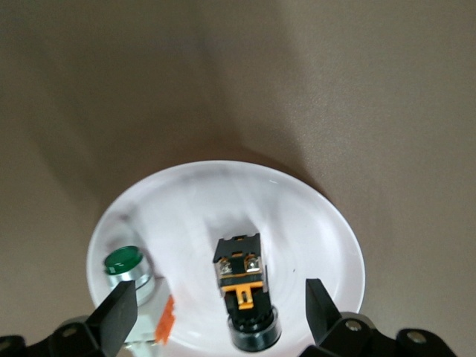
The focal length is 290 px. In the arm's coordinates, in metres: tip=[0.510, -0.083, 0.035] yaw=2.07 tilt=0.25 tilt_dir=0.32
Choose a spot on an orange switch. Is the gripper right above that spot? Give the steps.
Orange switch: pixel (242, 287)
Spot straight below the gripper: (221, 275)
Offset right in the picture ≈ 0.012 m
Offset up in the picture ≈ -0.007 m
Picture right, in the arm's axes = (cos(yaw), sin(yaw)) = (cos(2.07), sin(2.07)) = (-0.479, 0.878)
Picture up, in the arm's axes = (-sin(yaw), cos(yaw)) = (-0.878, -0.479)
Move = offset right * picture right + offset up * picture up = 0.012 * (-0.479, 0.878) + (-0.007) * (-0.878, -0.479) = (0.000, 0.014) m
Target = tip + move = (0.510, -0.083) + (0.000, 0.014) = (0.510, -0.069) m
Distance to move = sqrt(0.000^2 + 0.014^2) = 0.014 m
Lined up (within 0.02 m)? 0.014 < 0.02, so yes
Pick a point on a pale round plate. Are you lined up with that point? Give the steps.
Pale round plate: pixel (297, 216)
Spot straight below the gripper: (221, 275)
Offset right in the picture ≈ 0.047 m
Offset up in the picture ≈ 0.024 m
Picture right, in the arm's axes = (cos(yaw), sin(yaw)) = (cos(2.07), sin(2.07)) = (-0.479, 0.878)
Picture up, in the arm's axes = (-sin(yaw), cos(yaw)) = (-0.878, -0.479)
Move = offset right * picture right + offset up * picture up = 0.047 * (-0.479, 0.878) + 0.024 * (-0.878, -0.479) = (-0.044, 0.030) m
Target = tip + move = (0.510, -0.083) + (-0.044, 0.030) = (0.466, -0.053) m
Distance to move = sqrt((-0.044)^2 + 0.030^2) = 0.053 m
Lined up (within 0.02 m)? 0.053 >= 0.02, so no
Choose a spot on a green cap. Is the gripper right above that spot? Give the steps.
Green cap: pixel (123, 262)
Spot straight below the gripper: (221, 275)
Offset right in the picture ≈ -0.064 m
Offset up in the picture ≈ 0.000 m
Picture right, in the arm's axes = (cos(yaw), sin(yaw)) = (cos(2.07), sin(2.07)) = (-0.479, 0.878)
Picture up, in the arm's axes = (-sin(yaw), cos(yaw)) = (-0.878, -0.479)
Move = offset right * picture right + offset up * picture up = -0.064 * (-0.479, 0.878) + 0.000 * (-0.878, -0.479) = (0.031, -0.056) m
Target = tip + move = (0.510, -0.083) + (0.031, -0.056) = (0.541, -0.139) m
Distance to move = sqrt(0.031^2 + (-0.056)^2) = 0.064 m
Lined up (within 0.02 m)? 0.064 >= 0.02, so no
